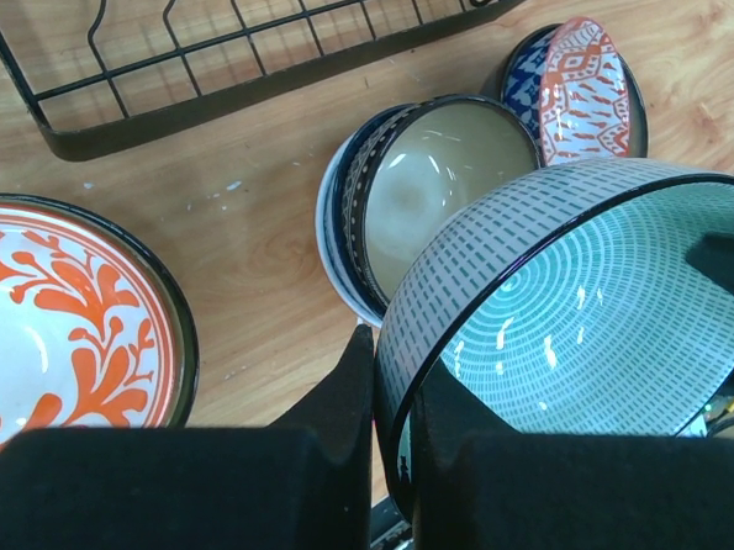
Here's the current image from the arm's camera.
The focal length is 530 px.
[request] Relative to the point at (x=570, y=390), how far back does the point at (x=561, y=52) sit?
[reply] 4.7 inches
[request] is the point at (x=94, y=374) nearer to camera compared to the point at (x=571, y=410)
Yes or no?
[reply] No
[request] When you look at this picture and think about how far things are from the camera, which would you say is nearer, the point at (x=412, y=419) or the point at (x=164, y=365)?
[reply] The point at (x=412, y=419)
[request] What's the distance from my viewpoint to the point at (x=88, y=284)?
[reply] 8.6 inches
